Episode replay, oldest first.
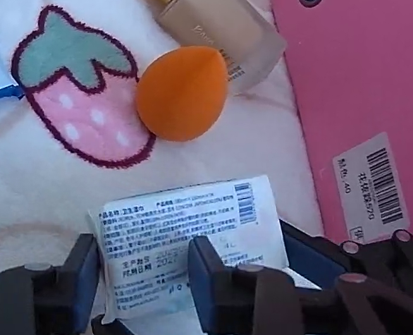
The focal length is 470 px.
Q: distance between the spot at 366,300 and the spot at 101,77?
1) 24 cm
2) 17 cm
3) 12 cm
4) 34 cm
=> 2)
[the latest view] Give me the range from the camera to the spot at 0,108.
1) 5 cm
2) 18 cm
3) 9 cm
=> 2)
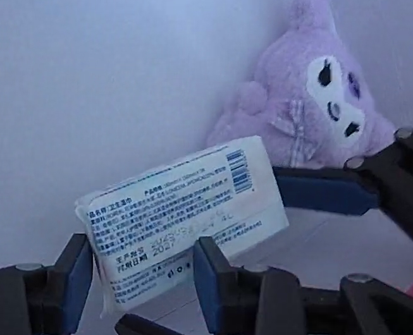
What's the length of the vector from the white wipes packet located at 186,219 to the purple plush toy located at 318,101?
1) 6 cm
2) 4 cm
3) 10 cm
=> 3)
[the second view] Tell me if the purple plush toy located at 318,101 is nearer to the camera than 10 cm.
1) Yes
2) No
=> 2)
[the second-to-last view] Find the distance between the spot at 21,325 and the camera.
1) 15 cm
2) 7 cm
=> 2)
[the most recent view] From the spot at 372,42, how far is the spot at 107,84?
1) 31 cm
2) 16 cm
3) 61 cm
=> 2)
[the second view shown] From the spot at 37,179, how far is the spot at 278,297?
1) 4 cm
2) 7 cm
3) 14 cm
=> 3)
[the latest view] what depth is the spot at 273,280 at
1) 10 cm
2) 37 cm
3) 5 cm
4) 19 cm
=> 1)
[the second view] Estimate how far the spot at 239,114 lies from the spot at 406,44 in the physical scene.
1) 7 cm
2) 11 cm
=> 2)
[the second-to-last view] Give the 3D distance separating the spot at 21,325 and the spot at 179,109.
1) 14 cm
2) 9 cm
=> 1)
